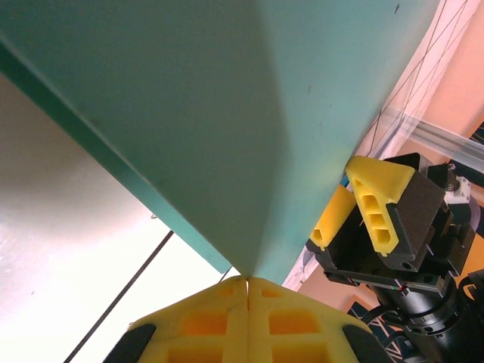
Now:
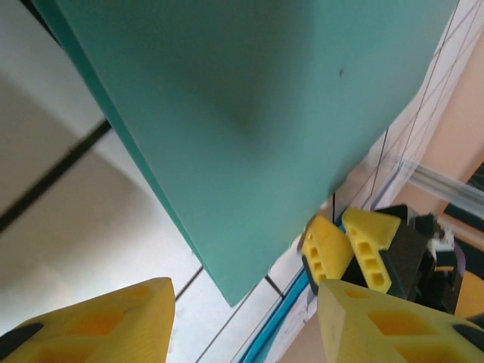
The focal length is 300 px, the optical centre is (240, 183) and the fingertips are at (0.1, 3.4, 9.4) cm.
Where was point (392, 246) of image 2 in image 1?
[402, 199]
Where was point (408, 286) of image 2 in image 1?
[418, 245]
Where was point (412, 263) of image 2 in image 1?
[424, 218]
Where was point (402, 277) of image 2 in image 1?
[412, 234]
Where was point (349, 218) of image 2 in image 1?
[354, 168]
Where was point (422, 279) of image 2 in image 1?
[435, 235]
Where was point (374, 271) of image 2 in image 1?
[380, 227]
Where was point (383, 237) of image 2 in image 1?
[392, 189]
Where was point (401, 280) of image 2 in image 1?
[410, 238]
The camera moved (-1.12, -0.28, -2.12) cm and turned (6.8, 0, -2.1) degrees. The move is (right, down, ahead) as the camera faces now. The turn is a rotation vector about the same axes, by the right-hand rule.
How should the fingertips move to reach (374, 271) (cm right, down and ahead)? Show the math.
Same point in image 1: (380, 227)
Lens distortion: small
Without the rotation = (380, 227) rotated by (-6.8, 0, 2.1) degrees = (381, 269)
Parallax in x = 381 - 374 = 7 px, too small to triangulate
Depth ≈ 21.7 cm
Right of the camera = (x - centre x) · depth / focal length = (374 - 240) · 21.7 / 300 = 9.7 cm
Down from the camera = (y - centre y) · depth / focal length = (271 - 183) · 21.7 / 300 = 6.4 cm
Offset = (right, down, depth) - fingertips = (9.7, 6.4, 21.7) - (0.1, 3.4, 9.4) = (9.6, 3.0, 12.3) cm
Between the fingers? no
